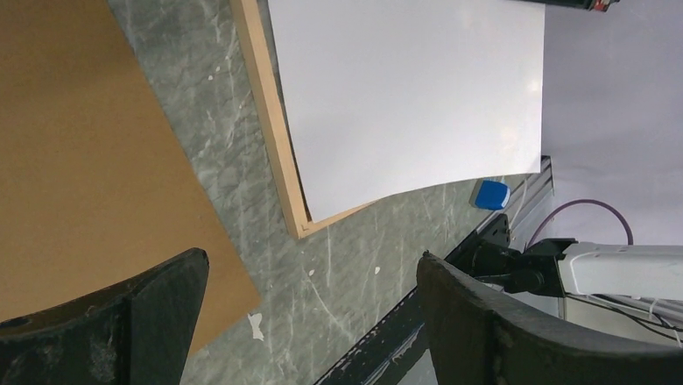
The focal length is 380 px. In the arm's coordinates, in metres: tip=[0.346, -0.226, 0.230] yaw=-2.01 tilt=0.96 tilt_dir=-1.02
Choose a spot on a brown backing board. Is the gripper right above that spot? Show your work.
Brown backing board: at (82, 203)
Spot straight below the gripper: (162, 205)
Gap right in the picture ~ -0.058 m
Gap up in the picture ~ 0.005 m
Picture right, in the arm's axes = (cos(yaw), sin(yaw)) = (cos(-2.01), sin(-2.01)) = (-0.425, -0.905)
Picture up, in the arm's axes = (-sin(yaw), cos(yaw)) = (0.905, -0.425)
Move = gap right * picture right + gap up * picture up = -0.058 * (-0.425, -0.905) + 0.005 * (0.905, -0.425) = (0.029, 0.050) m
Target = tip + move = (0.346, -0.226) + (0.029, 0.050) = (0.375, -0.176) m
Length of the move = sqrt(0.029**2 + 0.050**2) = 0.058 m
Lined up (within 0.02 m)? 0.058 >= 0.02, so no
